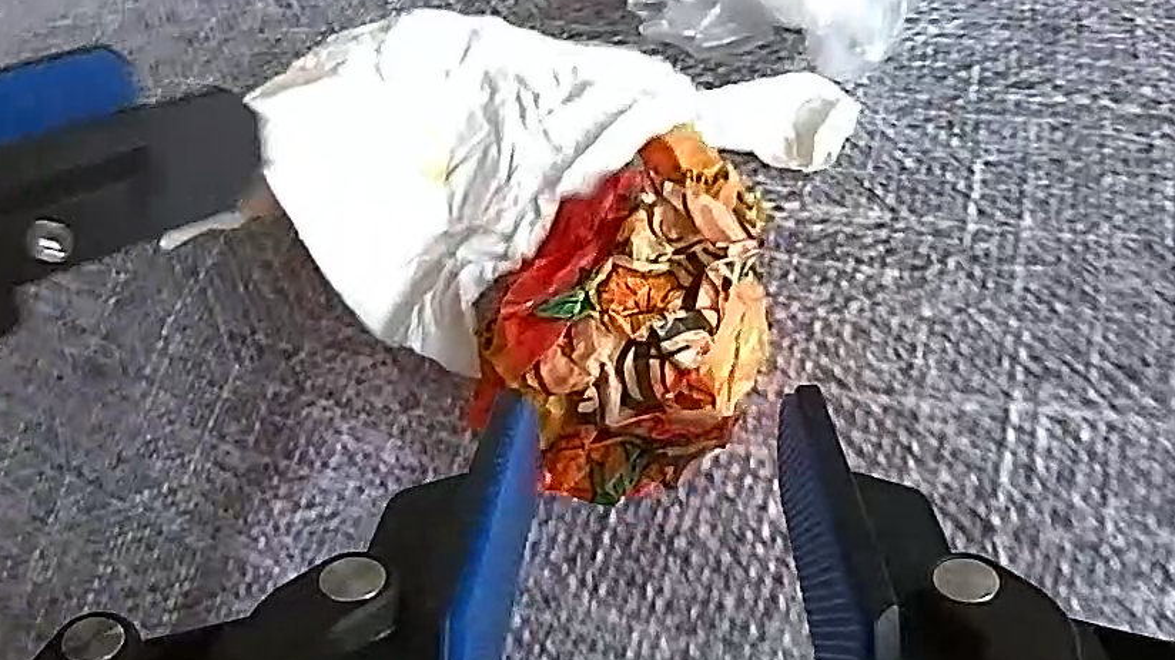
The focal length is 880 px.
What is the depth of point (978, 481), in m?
0.134
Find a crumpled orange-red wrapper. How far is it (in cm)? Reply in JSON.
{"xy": [639, 321], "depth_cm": 13.0}
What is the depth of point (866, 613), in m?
0.073
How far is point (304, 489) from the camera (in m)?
0.166
